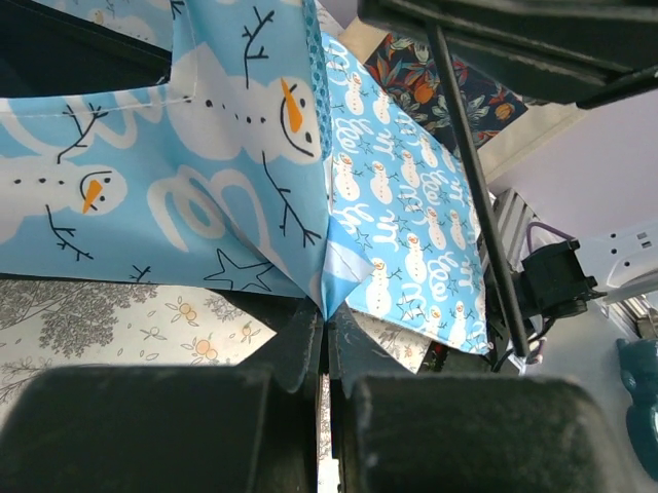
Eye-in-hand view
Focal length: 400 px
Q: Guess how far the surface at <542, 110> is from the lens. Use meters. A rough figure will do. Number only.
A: 0.58
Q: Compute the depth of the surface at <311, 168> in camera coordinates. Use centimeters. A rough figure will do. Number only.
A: 13
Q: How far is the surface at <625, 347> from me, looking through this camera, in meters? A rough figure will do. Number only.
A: 0.75
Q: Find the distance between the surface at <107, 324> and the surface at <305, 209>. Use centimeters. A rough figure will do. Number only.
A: 25
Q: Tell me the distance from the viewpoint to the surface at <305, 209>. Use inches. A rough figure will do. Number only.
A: 5
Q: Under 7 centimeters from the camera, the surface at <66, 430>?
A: Yes
